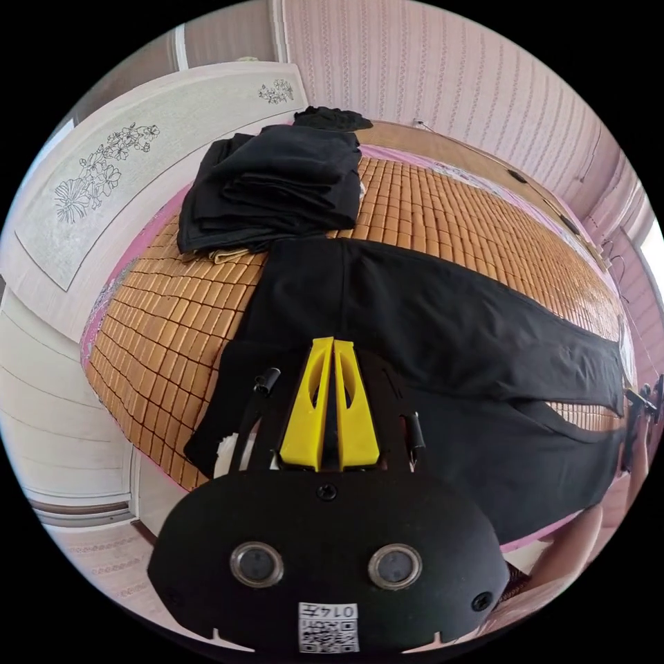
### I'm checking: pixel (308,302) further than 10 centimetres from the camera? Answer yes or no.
yes

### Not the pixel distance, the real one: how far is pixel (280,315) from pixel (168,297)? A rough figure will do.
23 centimetres

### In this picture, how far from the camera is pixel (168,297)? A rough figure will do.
26 centimetres

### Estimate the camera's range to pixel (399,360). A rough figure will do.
21 centimetres

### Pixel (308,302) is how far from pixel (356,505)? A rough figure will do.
22 centimetres

